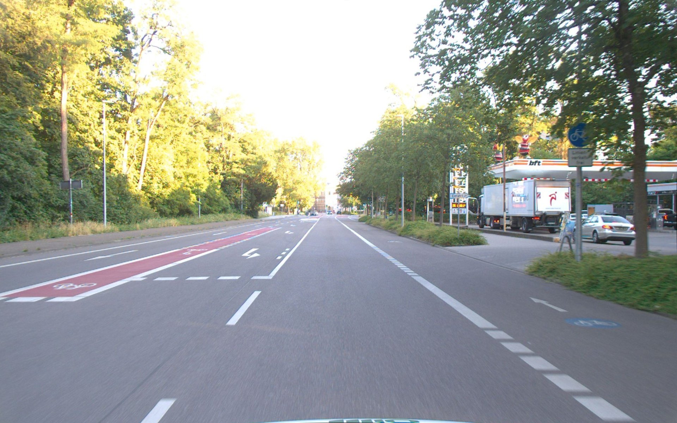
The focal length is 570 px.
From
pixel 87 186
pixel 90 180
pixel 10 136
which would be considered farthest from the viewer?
pixel 90 180

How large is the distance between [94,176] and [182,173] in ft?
65.5

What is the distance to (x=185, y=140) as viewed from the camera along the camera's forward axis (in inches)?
2835

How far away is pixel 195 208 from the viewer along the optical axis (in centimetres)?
6378

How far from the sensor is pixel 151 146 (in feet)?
189

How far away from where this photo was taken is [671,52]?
978 centimetres

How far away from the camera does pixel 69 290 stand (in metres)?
11.1

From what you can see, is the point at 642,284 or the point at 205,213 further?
the point at 205,213

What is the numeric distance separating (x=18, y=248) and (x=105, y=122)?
23738 mm

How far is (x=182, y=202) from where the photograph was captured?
6036 centimetres

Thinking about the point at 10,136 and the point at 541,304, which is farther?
the point at 10,136

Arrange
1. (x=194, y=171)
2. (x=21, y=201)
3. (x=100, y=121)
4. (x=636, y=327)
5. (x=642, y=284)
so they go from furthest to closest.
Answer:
(x=194, y=171) > (x=100, y=121) > (x=21, y=201) > (x=642, y=284) > (x=636, y=327)

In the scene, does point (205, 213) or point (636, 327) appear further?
point (205, 213)

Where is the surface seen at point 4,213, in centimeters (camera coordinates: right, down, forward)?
(-1659, 25, 2777)

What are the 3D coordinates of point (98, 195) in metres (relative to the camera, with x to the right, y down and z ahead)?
(-17.83, -0.87, 41.40)

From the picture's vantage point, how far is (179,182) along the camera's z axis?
58661mm

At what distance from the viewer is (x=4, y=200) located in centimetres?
2725

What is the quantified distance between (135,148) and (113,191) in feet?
38.7

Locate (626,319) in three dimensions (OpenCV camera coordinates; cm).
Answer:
(415, 157, 837)

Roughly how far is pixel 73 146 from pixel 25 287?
31.3 m

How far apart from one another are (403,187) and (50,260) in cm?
2923

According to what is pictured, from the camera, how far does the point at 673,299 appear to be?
8985 mm

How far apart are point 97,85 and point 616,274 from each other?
4703 cm
